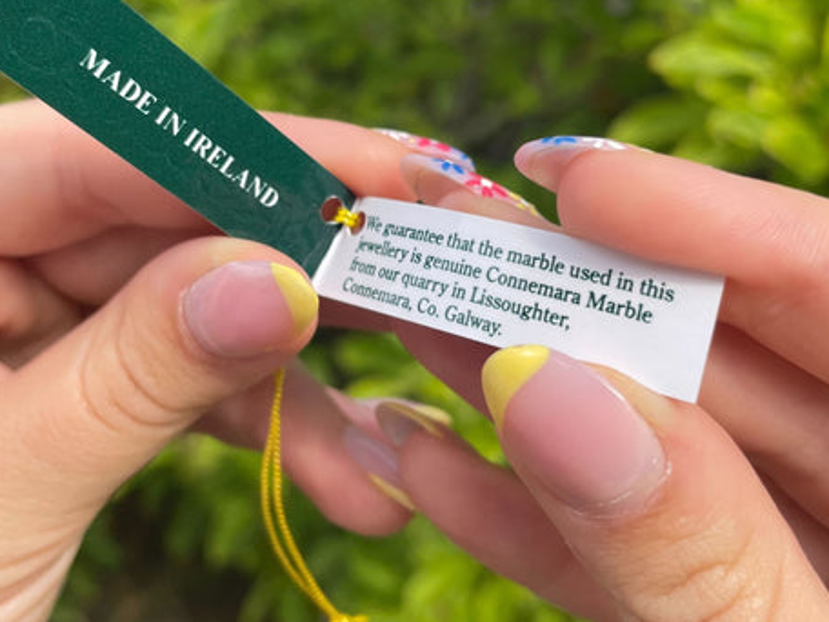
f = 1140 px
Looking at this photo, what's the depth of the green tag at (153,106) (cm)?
9.7 centimeters, roughly.
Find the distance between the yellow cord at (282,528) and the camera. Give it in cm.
11.5 centimeters, roughly.
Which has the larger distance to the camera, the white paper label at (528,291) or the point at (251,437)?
the point at (251,437)
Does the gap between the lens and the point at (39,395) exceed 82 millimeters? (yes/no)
yes
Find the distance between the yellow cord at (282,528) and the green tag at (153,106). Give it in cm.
It's about 4.6 centimeters.
